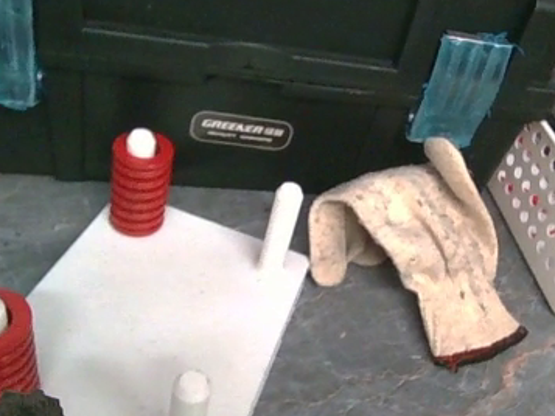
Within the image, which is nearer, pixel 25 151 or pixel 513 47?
pixel 513 47

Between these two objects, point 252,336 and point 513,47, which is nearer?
point 252,336

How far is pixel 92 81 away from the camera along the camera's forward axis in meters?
0.345

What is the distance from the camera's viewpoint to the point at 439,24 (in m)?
0.330

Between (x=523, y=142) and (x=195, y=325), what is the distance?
261mm

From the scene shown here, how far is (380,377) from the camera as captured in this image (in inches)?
12.60

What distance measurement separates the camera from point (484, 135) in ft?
1.270

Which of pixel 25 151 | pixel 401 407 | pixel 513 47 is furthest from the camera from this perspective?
pixel 25 151

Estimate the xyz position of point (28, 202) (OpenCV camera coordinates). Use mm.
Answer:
(-145, -3, 380)

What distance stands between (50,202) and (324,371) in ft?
0.634

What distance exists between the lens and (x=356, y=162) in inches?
15.64

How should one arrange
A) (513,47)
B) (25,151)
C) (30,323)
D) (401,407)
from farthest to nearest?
(25,151), (513,47), (401,407), (30,323)

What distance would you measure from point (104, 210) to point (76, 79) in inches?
2.91

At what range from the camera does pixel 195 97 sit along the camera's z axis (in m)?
0.356

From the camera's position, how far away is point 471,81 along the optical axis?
1.144ft

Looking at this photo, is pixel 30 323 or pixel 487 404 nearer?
pixel 30 323

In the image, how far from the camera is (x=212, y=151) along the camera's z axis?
15.18 inches

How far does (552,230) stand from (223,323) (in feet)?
0.730

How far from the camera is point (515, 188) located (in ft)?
1.393

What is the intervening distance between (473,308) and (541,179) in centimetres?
11.1

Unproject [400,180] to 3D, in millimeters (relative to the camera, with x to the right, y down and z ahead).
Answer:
(74, -16, 361)

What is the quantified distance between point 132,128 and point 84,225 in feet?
0.210

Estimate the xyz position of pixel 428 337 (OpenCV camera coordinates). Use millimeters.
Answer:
(86, 74, 336)
